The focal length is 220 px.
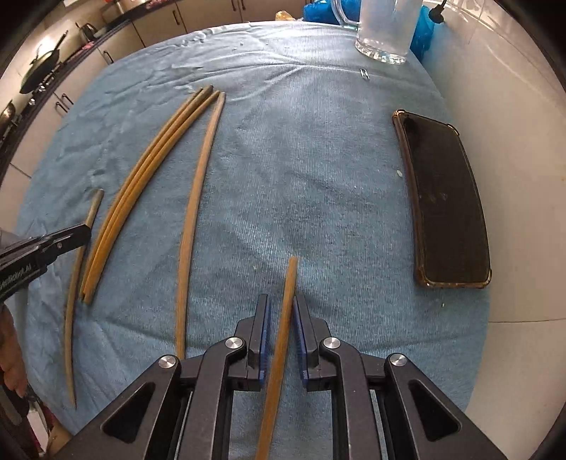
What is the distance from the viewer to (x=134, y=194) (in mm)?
150

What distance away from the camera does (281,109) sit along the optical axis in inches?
6.62

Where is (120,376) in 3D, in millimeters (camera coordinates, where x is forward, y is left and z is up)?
(116, 129, -107)

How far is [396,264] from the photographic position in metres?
0.130

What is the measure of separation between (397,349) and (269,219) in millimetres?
123

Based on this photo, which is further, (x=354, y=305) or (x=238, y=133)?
(x=238, y=133)

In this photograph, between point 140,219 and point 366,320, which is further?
point 140,219

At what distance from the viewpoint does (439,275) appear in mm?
118

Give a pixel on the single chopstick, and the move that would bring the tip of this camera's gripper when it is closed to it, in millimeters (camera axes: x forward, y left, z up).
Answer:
(196, 197), offset (21, 62, 71)

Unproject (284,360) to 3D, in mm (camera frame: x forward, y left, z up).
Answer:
(117, -3, -69)

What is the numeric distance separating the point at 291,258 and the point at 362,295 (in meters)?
0.051

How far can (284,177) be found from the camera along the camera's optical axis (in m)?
0.150

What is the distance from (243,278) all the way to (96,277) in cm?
13.6

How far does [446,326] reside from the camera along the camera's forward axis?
0.377ft

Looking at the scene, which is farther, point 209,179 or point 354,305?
point 209,179

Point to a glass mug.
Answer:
[383,28]

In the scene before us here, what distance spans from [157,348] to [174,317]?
2.9 centimetres

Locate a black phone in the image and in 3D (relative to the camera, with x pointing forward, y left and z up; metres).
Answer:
(445, 201), at (0.130, -0.129, 0.033)

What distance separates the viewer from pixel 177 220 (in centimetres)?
14.7

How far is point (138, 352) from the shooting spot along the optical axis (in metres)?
0.123
